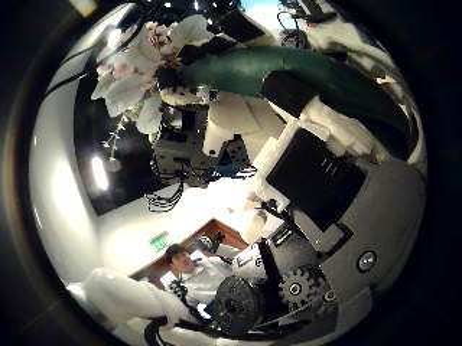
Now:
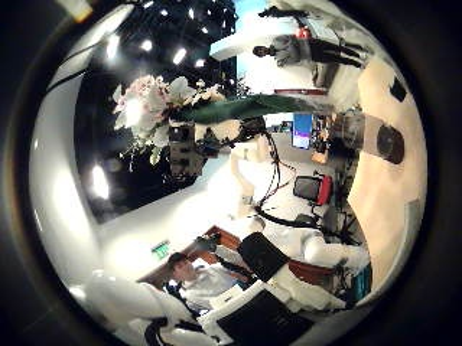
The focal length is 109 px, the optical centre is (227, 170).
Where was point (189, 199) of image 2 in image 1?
[190, 190]
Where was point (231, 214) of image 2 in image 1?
[231, 207]
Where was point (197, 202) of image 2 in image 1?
[196, 194]
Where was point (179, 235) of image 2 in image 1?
[178, 228]
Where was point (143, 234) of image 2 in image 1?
[142, 225]
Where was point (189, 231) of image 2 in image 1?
[188, 222]
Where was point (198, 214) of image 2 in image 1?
[198, 206]
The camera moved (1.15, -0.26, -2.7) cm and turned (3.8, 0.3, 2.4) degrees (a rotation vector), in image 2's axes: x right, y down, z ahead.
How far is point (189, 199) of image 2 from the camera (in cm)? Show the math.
Same point in image 1: (190, 190)
Lens distortion: small
Without the rotation = (190, 190) rotated by (-3.8, -0.3, -2.4) degrees = (190, 199)
Shift in x = 190 - 189 = 1 px, too small to triangulate
Estimated depth ≈ 237.0 cm
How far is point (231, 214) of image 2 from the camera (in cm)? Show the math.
Same point in image 1: (231, 207)
Lens distortion: small
Without the rotation = (231, 207) rotated by (-3.8, -0.3, -2.4) degrees = (232, 215)
Shift in x = 232 - 231 = 1 px, too small to triangulate
Estimated depth ≈ 202.0 cm
